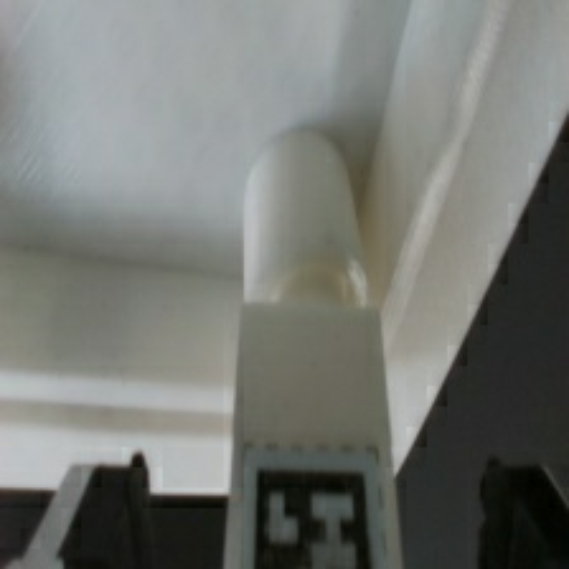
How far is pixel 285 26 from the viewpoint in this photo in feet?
0.33

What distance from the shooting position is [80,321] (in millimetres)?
114

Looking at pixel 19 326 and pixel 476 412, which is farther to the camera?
pixel 476 412

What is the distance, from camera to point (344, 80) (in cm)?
10.7

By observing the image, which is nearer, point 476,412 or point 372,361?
point 372,361

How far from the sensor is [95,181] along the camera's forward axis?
11.4cm

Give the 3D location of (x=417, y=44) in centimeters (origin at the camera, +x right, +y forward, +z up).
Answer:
(3.1, 9.7, 3.2)

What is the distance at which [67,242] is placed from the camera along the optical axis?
12.1 cm

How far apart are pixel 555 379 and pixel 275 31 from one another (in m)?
0.16

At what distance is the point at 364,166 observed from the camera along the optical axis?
11.9 centimetres

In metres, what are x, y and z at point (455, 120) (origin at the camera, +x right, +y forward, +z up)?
(0.035, 0.083, 0.019)

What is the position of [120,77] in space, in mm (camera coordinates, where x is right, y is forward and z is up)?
(-42, 102, 29)

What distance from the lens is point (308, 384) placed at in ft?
0.24

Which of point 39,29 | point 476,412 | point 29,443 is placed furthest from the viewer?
point 476,412

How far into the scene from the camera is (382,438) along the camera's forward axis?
6.8cm

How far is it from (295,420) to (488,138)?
2.14 inches

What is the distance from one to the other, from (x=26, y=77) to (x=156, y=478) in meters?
0.07

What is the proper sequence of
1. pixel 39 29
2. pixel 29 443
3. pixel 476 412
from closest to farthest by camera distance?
pixel 39 29, pixel 29 443, pixel 476 412

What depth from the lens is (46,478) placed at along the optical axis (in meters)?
0.12

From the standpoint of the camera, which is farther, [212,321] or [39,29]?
[212,321]

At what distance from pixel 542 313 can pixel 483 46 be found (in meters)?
0.11

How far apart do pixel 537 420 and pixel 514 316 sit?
0.183ft

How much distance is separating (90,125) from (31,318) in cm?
3.4
